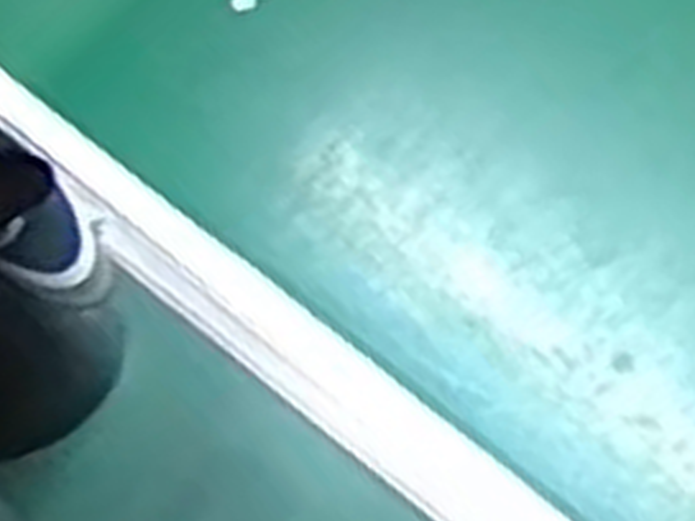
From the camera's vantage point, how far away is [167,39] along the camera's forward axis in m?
0.98

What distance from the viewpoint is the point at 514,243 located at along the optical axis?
2.997 ft

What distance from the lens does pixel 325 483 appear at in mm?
875

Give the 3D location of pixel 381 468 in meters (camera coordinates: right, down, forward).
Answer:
(0.017, 0.100, 0.873)

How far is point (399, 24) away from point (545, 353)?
196 mm

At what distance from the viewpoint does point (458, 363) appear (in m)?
0.90

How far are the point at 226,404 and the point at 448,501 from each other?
123 millimetres

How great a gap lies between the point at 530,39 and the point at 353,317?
0.584 ft

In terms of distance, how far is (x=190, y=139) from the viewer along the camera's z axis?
0.97 meters

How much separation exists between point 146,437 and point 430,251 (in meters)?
0.17

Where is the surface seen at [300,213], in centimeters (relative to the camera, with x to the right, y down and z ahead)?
(-2.4, -2.4, 93.5)

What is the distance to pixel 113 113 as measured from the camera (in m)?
0.97

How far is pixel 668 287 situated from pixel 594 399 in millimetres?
68

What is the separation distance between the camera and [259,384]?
899 millimetres

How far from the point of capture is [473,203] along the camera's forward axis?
0.92 m

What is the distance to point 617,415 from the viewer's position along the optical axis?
2.900 feet

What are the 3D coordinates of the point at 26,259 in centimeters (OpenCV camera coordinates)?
(-14.8, 0.0, 84.9)

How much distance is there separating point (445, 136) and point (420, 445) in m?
0.17
